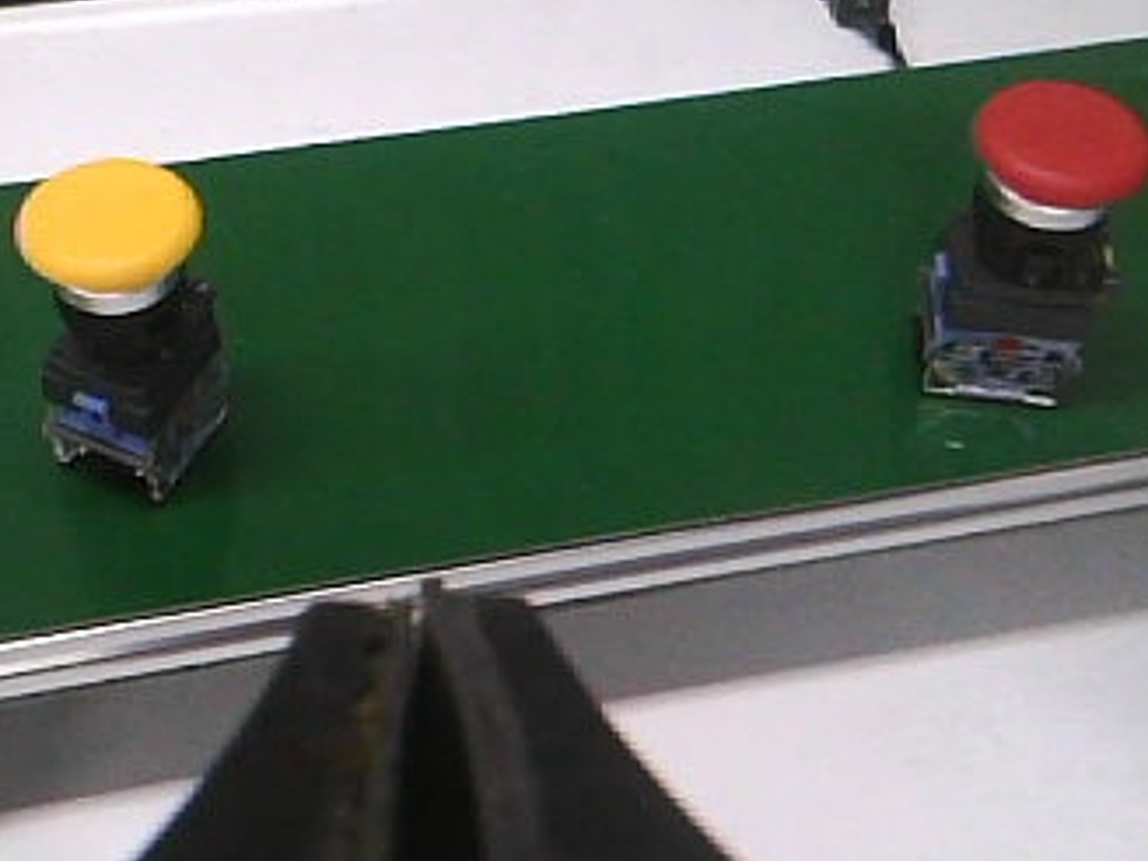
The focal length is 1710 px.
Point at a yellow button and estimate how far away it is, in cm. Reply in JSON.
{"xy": [113, 222], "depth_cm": 34.7}
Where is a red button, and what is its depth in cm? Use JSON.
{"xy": [1062, 141], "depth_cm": 37.7}
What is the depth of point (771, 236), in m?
0.463
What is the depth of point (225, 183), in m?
0.476
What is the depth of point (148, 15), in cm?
63.8
